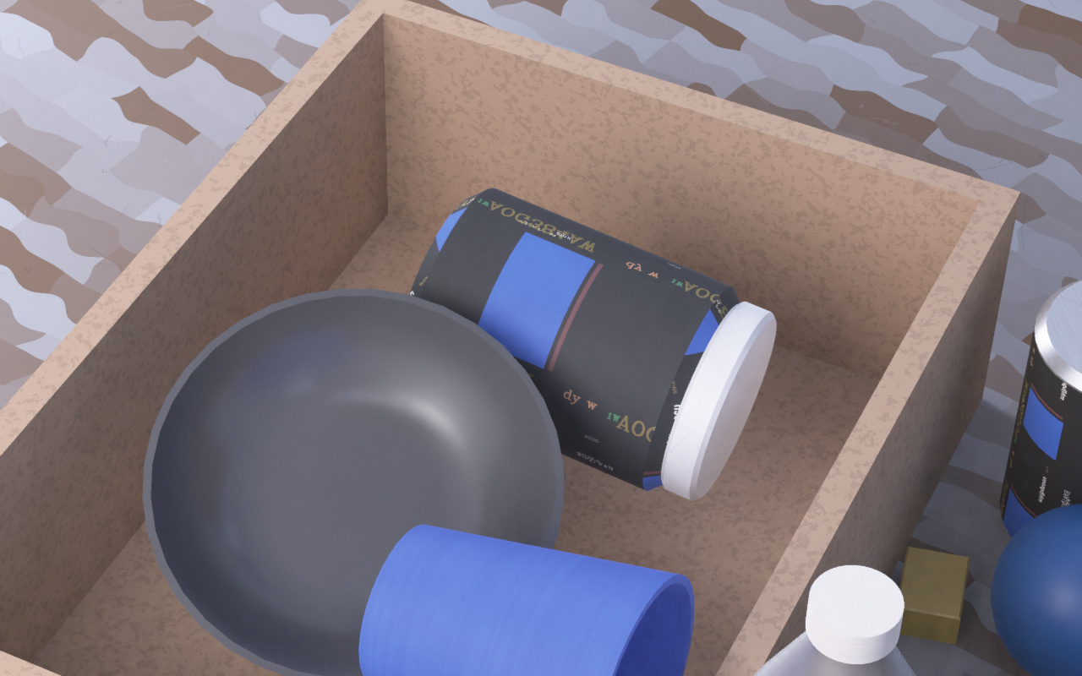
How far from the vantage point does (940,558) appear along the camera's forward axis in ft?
3.672

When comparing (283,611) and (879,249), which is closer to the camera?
(283,611)

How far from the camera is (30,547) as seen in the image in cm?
105.5

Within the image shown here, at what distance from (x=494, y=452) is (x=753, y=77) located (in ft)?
1.284

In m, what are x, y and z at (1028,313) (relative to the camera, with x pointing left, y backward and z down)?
(-0.220, -1.250, -0.011)

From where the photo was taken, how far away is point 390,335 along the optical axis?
3.429 feet

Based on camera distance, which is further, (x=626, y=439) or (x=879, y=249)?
(x=879, y=249)

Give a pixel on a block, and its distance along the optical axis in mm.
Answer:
(932,594), 1106 mm

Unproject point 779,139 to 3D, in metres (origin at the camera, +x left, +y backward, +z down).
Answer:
(-0.099, -1.148, -0.083)

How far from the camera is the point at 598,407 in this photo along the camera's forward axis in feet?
3.425

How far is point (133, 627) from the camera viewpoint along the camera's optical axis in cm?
110.4

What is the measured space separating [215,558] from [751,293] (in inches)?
12.02

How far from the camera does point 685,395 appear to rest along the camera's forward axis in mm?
1037

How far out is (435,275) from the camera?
1.056 m

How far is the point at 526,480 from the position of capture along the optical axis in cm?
102.7

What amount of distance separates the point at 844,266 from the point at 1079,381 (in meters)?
0.146

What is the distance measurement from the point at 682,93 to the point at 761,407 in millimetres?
142

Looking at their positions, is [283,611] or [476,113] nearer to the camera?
[283,611]
